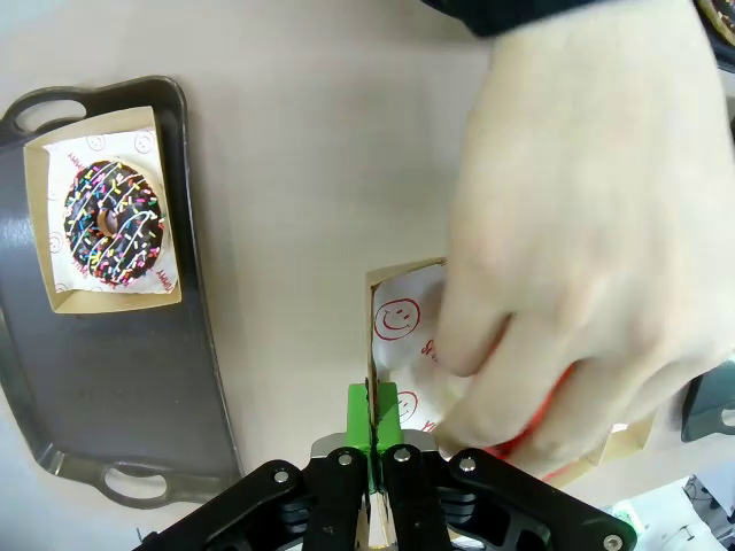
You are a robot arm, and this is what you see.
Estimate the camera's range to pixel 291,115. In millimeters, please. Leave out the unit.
282

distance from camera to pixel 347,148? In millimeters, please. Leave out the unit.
291

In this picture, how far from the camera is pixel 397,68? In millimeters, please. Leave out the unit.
274

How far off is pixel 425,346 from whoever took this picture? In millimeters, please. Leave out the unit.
153

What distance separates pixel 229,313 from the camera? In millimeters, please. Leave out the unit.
326

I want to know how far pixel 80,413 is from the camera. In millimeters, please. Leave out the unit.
354

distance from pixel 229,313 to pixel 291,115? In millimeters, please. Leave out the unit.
164

